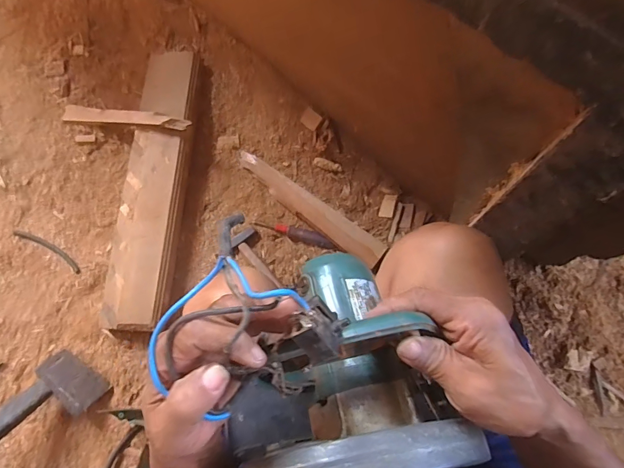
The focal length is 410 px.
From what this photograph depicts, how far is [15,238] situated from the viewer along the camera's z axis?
0.813 metres

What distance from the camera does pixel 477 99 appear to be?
0.439 meters

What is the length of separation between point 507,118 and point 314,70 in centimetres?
45.5

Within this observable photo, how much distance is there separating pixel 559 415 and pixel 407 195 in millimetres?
611

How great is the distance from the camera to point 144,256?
75.4 cm

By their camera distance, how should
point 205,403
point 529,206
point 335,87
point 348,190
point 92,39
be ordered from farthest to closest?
point 92,39 → point 348,190 → point 335,87 → point 529,206 → point 205,403

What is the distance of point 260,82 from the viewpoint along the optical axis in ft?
3.019

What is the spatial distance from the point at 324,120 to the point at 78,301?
0.621 metres

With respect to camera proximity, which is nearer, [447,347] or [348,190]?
[447,347]

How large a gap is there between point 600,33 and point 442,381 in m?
0.268

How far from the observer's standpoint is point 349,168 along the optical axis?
88.6 cm

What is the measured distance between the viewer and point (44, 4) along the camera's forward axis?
1.031 meters

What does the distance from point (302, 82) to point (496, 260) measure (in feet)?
1.801

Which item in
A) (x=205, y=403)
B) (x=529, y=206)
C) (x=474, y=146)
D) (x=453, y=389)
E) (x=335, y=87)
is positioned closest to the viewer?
(x=205, y=403)

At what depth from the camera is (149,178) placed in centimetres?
81.7

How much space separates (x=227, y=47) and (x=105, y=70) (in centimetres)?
30.7

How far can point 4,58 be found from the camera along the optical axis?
974 millimetres

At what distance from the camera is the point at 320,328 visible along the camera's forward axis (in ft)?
0.829

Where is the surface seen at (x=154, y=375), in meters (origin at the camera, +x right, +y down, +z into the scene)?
(-0.104, 0.093, 0.262)

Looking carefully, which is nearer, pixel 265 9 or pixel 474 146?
pixel 474 146

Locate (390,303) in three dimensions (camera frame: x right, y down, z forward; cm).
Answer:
(6.0, 5.3, 31.7)

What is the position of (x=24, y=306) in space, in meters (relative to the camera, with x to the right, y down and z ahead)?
(-0.564, 0.141, 0.775)

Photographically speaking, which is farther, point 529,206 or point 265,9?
point 265,9
